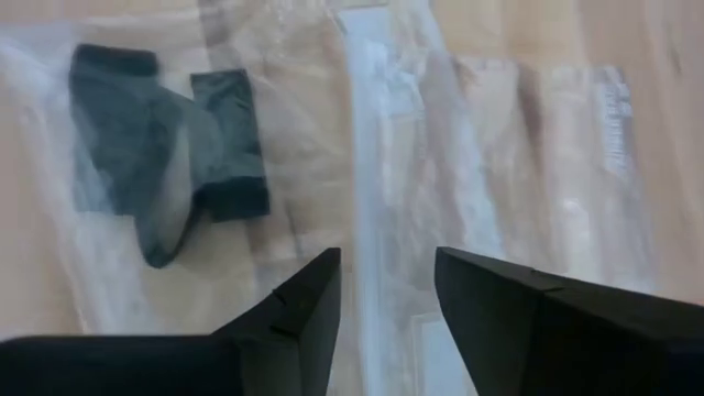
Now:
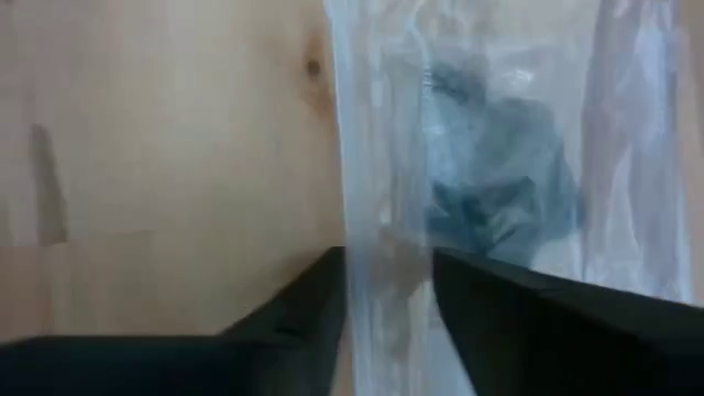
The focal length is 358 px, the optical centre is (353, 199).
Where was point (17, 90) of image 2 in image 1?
out of view
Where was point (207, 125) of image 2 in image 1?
out of view
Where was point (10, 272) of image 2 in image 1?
out of view
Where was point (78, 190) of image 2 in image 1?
out of view
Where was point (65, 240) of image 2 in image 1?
out of view
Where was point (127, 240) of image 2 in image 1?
out of view
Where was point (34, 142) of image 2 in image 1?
out of view
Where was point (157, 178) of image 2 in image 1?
out of view
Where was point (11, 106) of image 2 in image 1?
out of view
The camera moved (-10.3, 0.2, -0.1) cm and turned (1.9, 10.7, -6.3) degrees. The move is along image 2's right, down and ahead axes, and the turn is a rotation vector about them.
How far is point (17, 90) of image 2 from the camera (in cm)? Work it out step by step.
Match in image 1: out of view, so can't triangulate
Estimated depth: about 7.8 cm
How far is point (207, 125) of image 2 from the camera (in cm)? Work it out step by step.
Match in image 1: out of view, so can't triangulate
Estimated depth: about 9.2 cm
